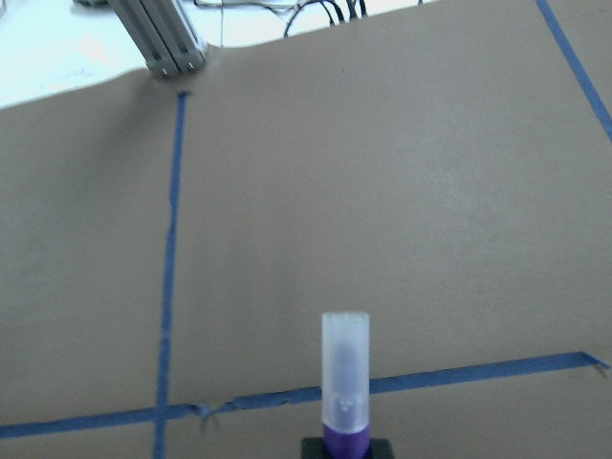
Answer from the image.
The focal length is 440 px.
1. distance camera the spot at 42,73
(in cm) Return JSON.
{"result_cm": 78.0}
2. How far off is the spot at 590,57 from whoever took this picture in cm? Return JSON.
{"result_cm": 41.5}
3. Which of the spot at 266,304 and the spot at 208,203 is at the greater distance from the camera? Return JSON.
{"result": "spot at 208,203"}
